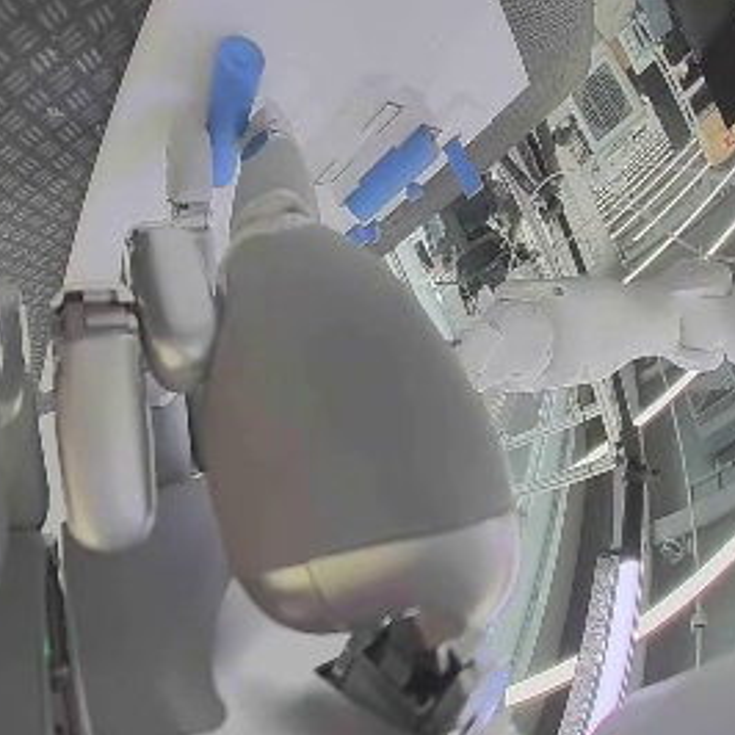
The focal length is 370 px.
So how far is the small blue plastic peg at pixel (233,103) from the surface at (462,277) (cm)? 195.6 centimetres
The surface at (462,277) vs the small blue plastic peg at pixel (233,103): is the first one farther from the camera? yes
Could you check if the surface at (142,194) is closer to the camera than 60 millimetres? no
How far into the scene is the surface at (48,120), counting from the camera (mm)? 66 millimetres
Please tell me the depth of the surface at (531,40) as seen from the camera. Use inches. 9.6 inches
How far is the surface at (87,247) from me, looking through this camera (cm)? 12.5 centimetres
